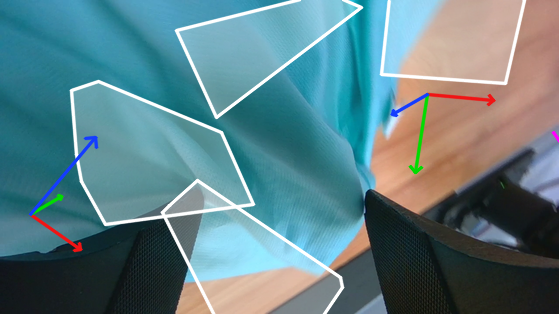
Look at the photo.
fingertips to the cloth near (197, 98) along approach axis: 1.9 cm
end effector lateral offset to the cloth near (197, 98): 3.7 cm left
